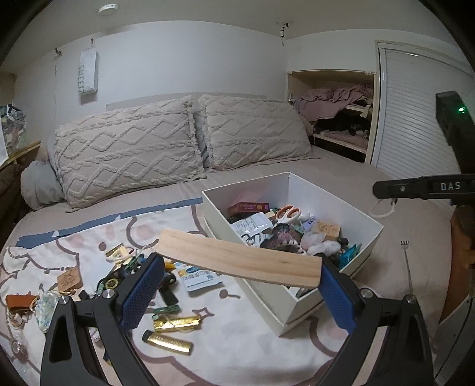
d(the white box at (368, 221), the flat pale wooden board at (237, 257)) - 35 centimetres
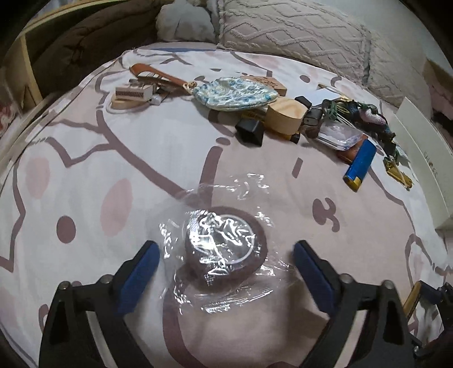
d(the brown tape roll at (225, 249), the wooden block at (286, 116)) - 15 centimetres
